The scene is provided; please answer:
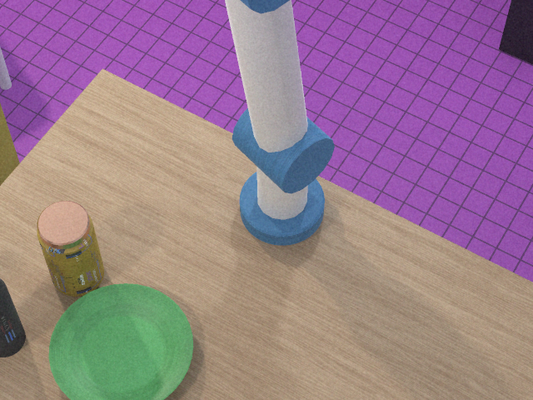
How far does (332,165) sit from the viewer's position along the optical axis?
2659 millimetres

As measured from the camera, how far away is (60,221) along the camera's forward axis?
1.595 m

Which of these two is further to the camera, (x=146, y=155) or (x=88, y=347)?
(x=146, y=155)

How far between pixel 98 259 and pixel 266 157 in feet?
0.966

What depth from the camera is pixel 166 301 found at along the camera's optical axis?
167.5 centimetres

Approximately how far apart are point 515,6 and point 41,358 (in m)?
1.550

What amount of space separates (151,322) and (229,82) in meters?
1.212

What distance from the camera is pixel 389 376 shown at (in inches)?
64.33

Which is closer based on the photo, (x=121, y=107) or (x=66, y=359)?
(x=66, y=359)

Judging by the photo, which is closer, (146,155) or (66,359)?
(66,359)

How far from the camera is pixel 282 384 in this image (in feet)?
5.339

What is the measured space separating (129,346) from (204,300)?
13.1cm

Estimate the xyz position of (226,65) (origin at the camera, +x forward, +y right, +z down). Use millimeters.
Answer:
(2821, -98, -332)

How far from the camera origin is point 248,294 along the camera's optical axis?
1705 mm

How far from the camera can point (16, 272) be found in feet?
5.662

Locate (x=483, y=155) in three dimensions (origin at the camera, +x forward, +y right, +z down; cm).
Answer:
(267.4, 50.7, -10.4)

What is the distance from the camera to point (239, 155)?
6.041 ft

